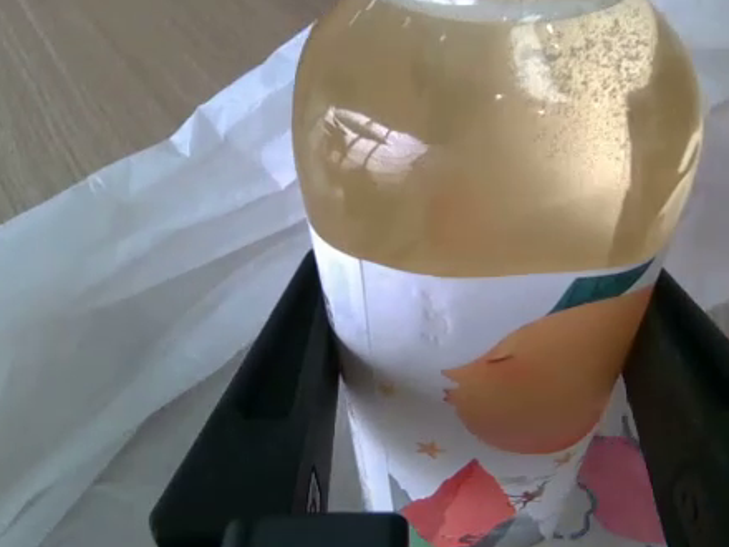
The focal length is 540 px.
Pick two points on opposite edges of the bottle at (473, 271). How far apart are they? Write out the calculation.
Actual size: about 5.5 cm
Opposite edges: (320, 271), (658, 271)
Size in the image = 658 - 320 = 338 px
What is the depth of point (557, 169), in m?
0.073
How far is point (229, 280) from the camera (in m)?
0.227
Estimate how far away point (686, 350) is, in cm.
9.0
